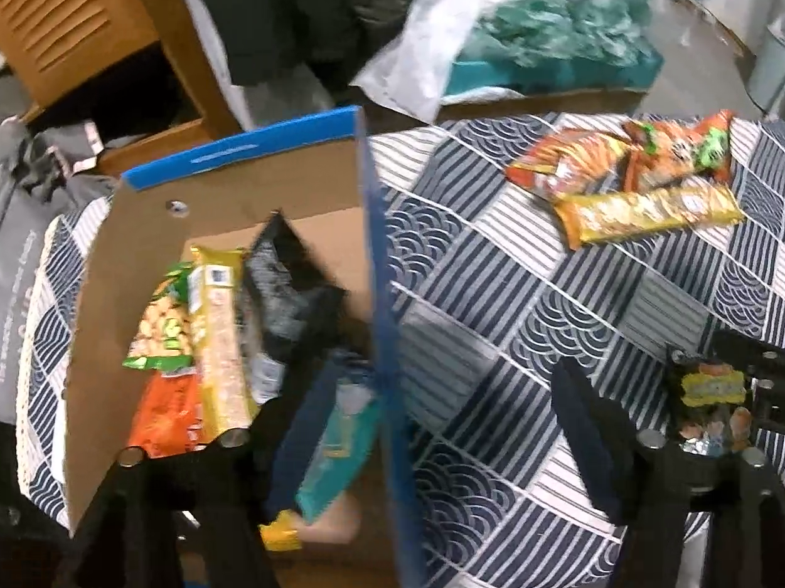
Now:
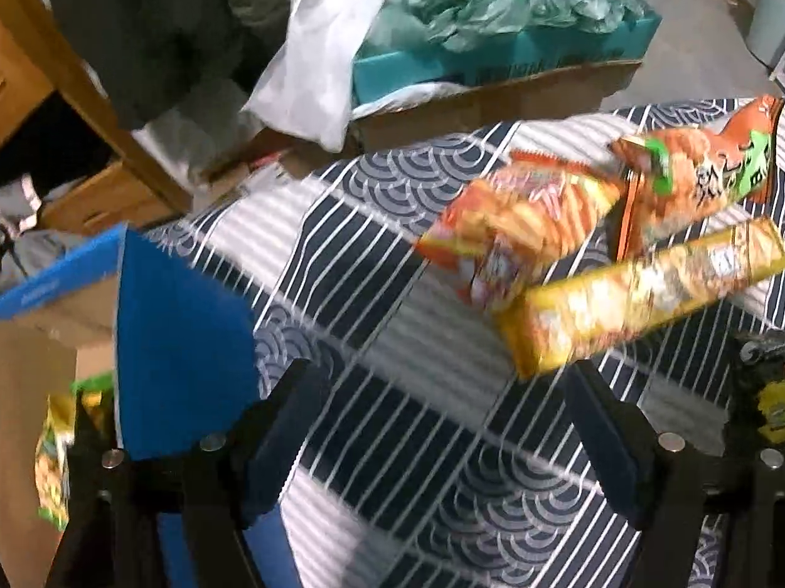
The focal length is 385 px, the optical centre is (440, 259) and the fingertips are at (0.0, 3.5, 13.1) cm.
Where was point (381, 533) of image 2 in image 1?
[483, 340]
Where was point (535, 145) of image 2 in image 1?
[576, 126]
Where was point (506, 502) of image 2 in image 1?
[562, 329]
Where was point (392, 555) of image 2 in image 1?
[490, 355]
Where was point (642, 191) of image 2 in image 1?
[640, 154]
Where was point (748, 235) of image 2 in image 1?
[710, 192]
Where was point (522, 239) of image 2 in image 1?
[577, 160]
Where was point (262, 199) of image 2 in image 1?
[394, 136]
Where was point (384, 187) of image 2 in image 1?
[484, 137]
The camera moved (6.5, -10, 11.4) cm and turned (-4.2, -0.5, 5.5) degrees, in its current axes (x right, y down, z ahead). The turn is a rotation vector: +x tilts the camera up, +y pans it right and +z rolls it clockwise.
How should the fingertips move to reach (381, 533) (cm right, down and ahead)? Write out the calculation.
Match in image 1: (483, 340)
Lens distortion: too large to triangulate
Estimated depth ≈ 15.5 cm
Right of the camera ≈ -3.0 cm
Down from the camera ≈ 13.7 cm
From the fingertips = (right, down, depth) − fingertips = (-3.0, 13.7, 15.5) − (0.0, 3.5, 13.1) = (-3.0, 10.2, 2.4) cm
If I closed now, would that point be between the fingertips? no
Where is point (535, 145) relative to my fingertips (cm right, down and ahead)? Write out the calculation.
Match in image 1: (576, 126)
Lens distortion: too large to triangulate
Estimated depth ≈ 22.8 cm
Right of the camera ≈ 5.9 cm
Down from the camera ≈ -7.2 cm
From the fingertips = (right, down, depth) − fingertips = (5.9, -7.2, 22.8) − (0.0, 3.5, 13.1) = (5.9, -10.7, 9.7) cm
If I closed now, would that point be between the fingertips? no
